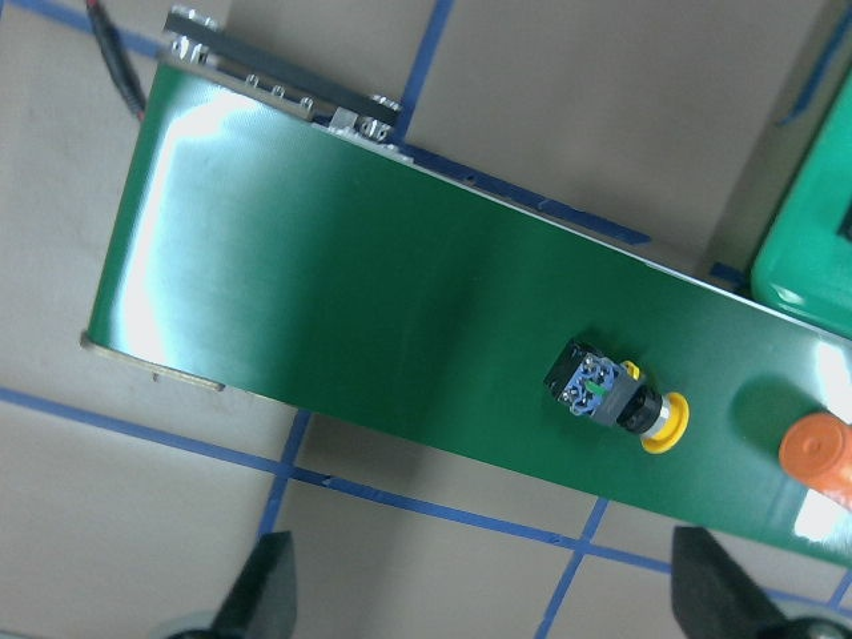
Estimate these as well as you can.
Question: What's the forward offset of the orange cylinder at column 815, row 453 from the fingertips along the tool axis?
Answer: ~23.4cm.

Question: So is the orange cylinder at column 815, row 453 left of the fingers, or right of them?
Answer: Right.

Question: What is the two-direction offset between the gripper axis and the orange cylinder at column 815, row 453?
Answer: Right by 23.4cm / down by 5.4cm.

